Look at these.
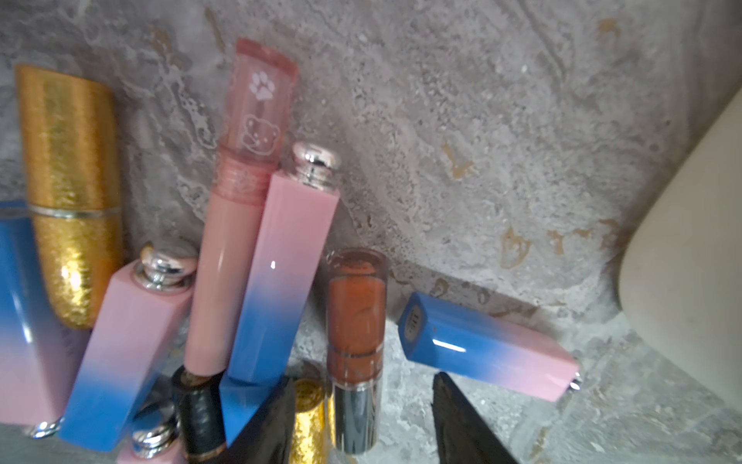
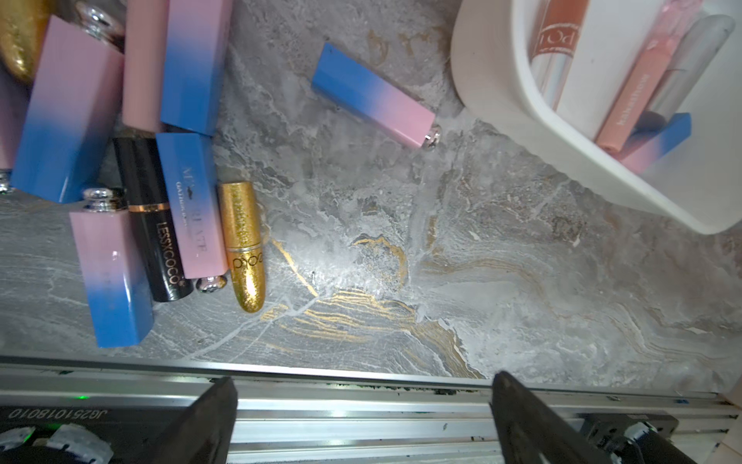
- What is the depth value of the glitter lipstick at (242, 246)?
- 5.6 inches
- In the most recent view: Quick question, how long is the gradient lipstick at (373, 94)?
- 3.1 inches
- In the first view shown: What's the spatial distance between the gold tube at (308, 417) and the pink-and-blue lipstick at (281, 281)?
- 2.3 inches
